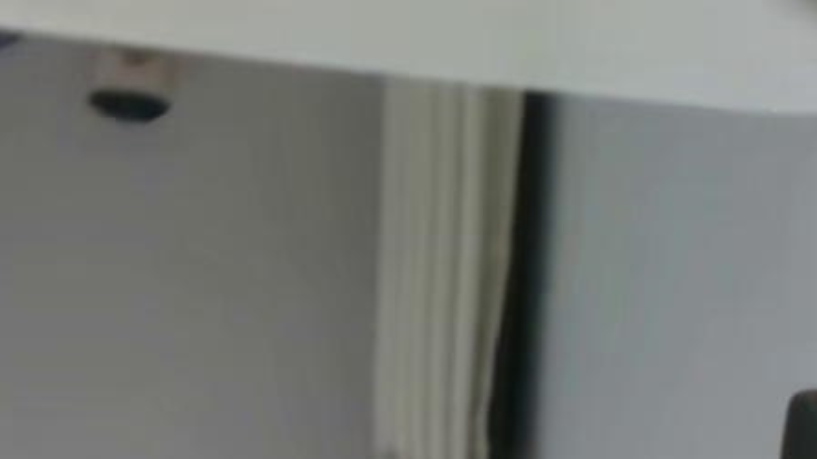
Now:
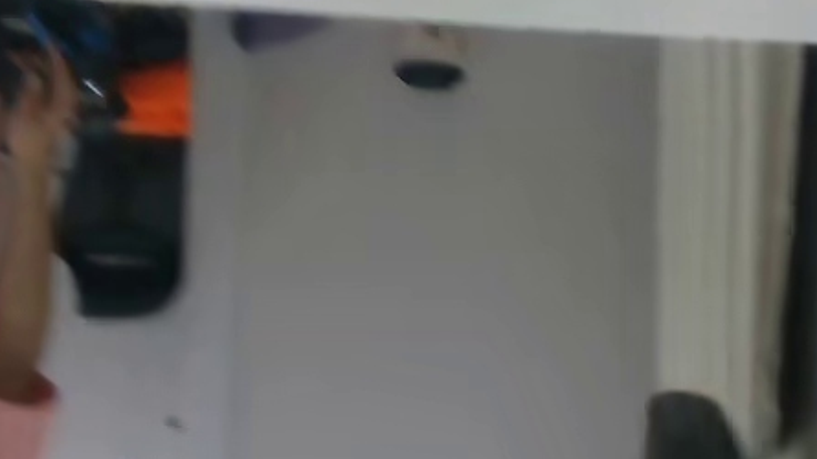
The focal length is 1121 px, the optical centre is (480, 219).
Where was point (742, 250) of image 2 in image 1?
[458, 292]
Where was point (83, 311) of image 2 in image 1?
out of view
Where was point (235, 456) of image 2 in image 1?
out of view
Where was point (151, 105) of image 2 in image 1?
out of view
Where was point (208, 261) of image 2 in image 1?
out of view
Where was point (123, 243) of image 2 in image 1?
out of view
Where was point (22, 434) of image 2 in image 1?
out of view
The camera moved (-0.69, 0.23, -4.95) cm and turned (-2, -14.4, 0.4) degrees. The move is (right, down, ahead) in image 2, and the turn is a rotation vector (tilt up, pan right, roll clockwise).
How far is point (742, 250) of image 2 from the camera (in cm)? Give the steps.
In image 1: (458, 292)
Lens distortion: small
Corrected for the turn = (458, 292) rotated by (2, 14.4, -0.4) degrees = (745, 253)
Parallax in x = 745 − 742 = 3 px, too small to triangulate
Depth by eye ≈ 132.3 cm
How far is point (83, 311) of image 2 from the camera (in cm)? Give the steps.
In image 1: out of view, so can't triangulate
Depth by eye ≈ 173.1 cm
